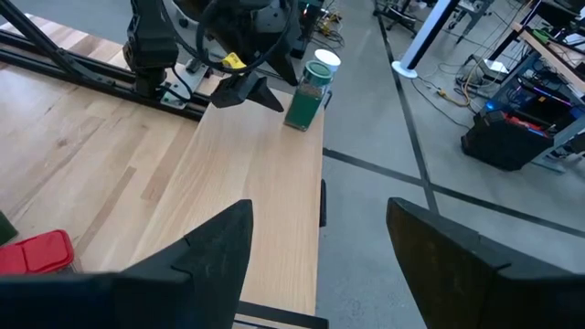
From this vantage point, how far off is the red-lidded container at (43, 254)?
329 mm.
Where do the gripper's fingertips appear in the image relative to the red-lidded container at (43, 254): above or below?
Above.
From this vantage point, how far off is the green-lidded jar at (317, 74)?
444 mm.
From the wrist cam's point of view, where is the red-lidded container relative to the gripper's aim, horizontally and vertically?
288 mm to the left / 155 mm down.
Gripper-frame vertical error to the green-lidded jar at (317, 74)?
24 mm up.
